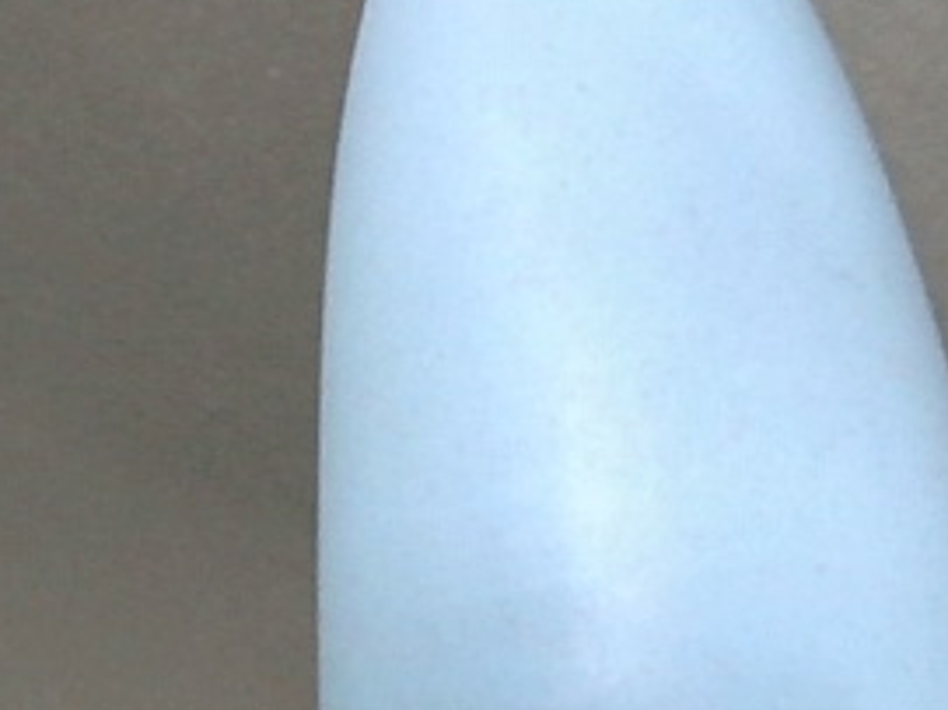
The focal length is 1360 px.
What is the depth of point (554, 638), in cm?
13.4
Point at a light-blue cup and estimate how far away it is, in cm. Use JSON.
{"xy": [655, 522], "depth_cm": 13.6}
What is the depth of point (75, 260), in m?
0.241
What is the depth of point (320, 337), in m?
0.227
